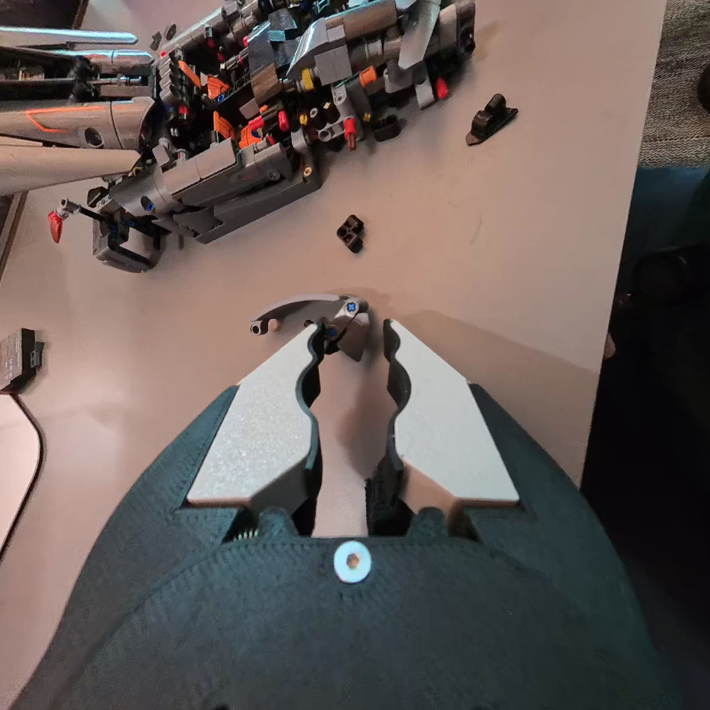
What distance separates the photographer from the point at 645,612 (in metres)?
0.104

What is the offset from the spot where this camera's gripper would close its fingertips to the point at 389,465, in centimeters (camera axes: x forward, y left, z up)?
(-7.8, -0.8, -4.3)

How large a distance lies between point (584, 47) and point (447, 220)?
95 millimetres

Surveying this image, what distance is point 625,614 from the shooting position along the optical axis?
47 millimetres

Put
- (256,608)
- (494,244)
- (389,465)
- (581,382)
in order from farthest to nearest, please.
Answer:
(494,244) > (581,382) > (389,465) > (256,608)

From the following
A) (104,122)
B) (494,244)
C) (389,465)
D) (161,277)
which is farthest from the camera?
(161,277)

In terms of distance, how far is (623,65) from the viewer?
0.129m

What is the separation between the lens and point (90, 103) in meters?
0.161

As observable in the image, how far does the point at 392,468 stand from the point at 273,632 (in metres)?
0.039

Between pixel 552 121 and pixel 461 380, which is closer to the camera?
pixel 461 380

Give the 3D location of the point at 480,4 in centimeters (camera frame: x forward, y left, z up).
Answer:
(16.1, -6.8, 18.9)

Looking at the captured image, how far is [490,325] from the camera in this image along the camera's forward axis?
0.441ft

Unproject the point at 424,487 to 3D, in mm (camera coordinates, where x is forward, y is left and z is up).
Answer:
(66, -15, -30)

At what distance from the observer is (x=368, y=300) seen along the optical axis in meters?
0.161

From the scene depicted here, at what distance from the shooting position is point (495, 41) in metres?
0.154

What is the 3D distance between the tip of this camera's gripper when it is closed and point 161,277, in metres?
0.179

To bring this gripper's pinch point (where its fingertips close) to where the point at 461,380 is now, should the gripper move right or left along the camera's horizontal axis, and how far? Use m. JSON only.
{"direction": "right", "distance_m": 0.034}

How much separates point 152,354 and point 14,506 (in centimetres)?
19.9

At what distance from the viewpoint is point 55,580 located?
228 mm

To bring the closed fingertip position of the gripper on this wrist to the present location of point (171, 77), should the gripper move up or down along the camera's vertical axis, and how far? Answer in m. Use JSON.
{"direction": "up", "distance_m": 0.138}

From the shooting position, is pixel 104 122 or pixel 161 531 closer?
pixel 161 531

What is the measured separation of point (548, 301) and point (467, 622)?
0.405 ft

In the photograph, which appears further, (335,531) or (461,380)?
(335,531)

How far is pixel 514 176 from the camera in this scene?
0.140 metres

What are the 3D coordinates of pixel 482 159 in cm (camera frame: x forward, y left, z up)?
(14.8, -6.3, 9.7)

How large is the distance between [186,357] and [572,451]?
0.226 metres

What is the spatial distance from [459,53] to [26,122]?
0.229 metres
